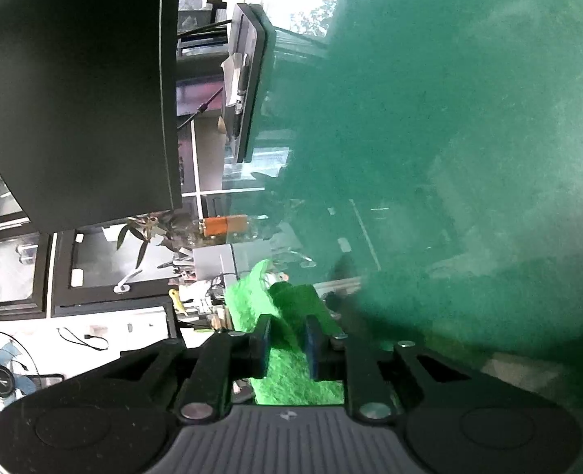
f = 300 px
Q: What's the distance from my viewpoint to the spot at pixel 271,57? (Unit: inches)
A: 11.3
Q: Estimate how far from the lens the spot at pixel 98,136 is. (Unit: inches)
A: 14.4
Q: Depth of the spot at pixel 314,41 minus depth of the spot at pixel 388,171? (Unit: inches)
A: 2.0
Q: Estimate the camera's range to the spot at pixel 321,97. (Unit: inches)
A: 7.8
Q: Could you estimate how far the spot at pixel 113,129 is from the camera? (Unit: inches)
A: 14.5
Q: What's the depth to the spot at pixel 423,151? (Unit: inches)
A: 4.7
